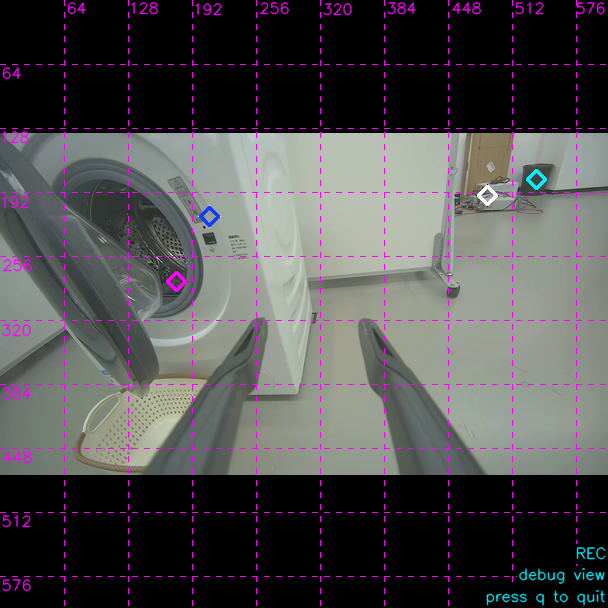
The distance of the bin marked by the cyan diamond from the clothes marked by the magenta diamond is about 306cm.
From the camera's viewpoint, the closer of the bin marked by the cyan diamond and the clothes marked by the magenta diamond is the clothes.
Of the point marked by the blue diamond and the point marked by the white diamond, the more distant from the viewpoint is the point marked by the white diamond.
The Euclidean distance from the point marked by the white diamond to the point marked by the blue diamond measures 264cm.
